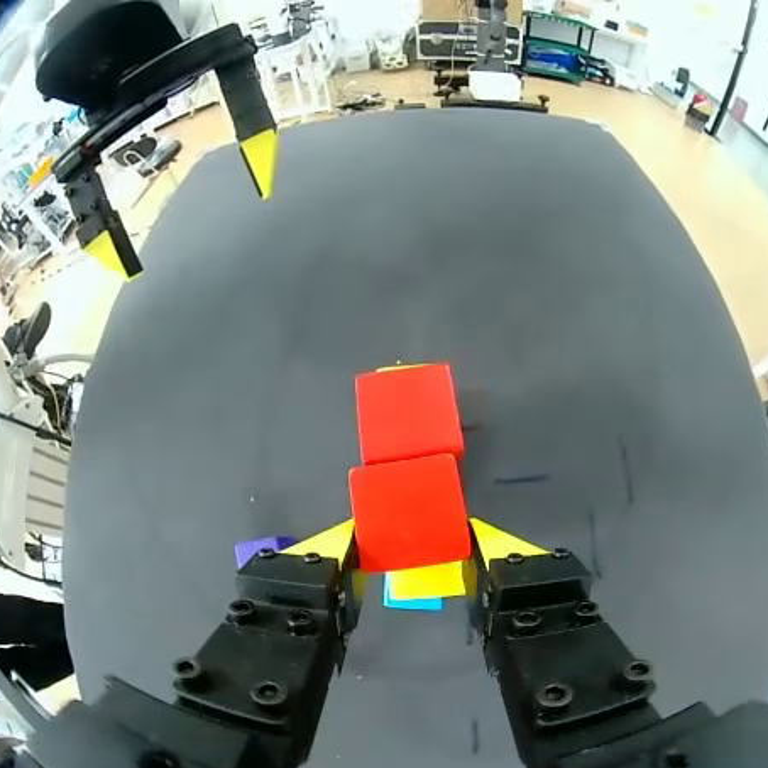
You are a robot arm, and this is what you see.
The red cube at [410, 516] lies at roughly 0.09 meters from the camera.
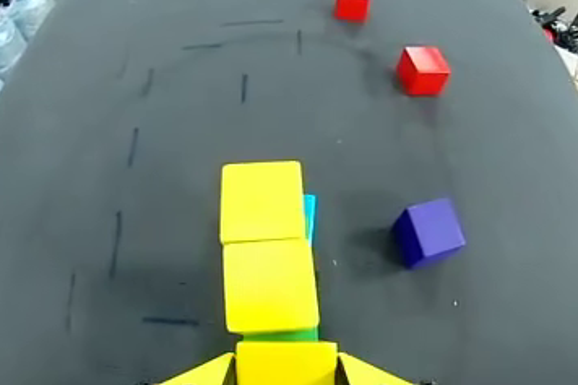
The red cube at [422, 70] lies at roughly 0.23 meters from the camera.
